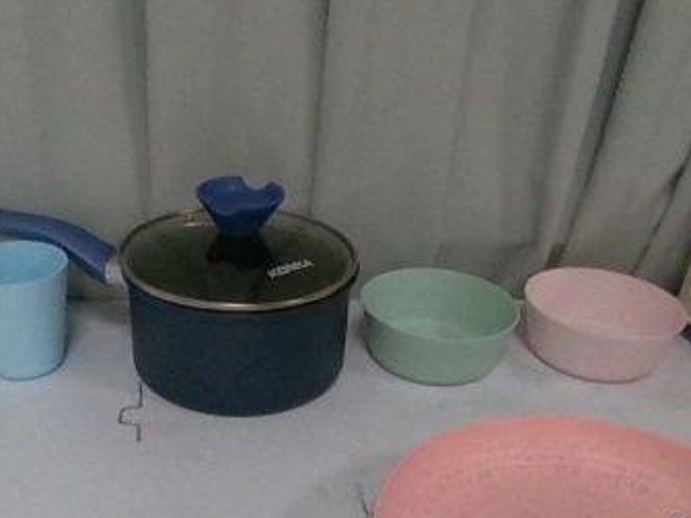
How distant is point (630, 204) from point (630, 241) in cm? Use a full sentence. The estimated distance from point (630, 204) to point (630, 241) is 3.6cm.
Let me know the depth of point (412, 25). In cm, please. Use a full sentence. Along the camera's viewing axis, point (412, 25) is 60.1cm out.
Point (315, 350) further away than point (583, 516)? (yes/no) Yes.
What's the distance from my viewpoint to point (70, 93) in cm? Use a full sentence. Seen from the camera, point (70, 93) lies at a depth of 58.5cm.
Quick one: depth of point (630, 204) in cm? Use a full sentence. The photo places point (630, 204) at a depth of 71.2cm.
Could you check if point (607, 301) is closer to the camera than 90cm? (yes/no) Yes.
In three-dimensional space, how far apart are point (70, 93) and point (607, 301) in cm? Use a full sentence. Between point (70, 93) and point (607, 301), the distance is 45.8cm.
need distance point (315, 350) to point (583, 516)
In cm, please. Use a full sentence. A string stretched from point (315, 350) to point (583, 516) would measure 19.5cm.
